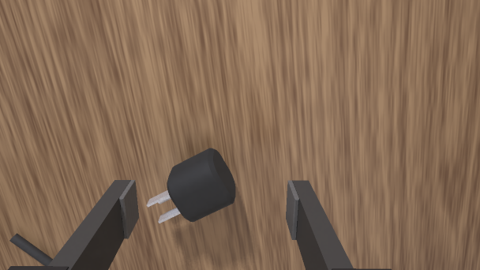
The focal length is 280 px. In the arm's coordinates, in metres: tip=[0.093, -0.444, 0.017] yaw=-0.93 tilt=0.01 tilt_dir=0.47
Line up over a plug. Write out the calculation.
Plug: at (198, 187)
Going straight down, the gripper lands at: (213, 186)
Gap right in the image ≈ -0.008 m
Gap up in the image ≈ -0.001 m
Image right, in the arm's axes = (cos(yaw), sin(yaw)) = (cos(-0.93), sin(-0.93)) = (0.598, -0.802)
Image up, in the arm's axes = (-sin(yaw), cos(yaw)) = (0.802, 0.598)
Move = gap right · image right + gap up · image up = -0.008 · (0.598, -0.802) + (-0.001) · (0.802, 0.598) = (-0.006, 0.006) m
Target = tip + move = (0.093, -0.444) + (-0.006, 0.006) = (0.087, -0.438) m
Distance to move = √((-0.006)² + 0.006²) = 0.008 m
Lined up before the move (within 0.02 m)? 0.008 < 0.02, so yes
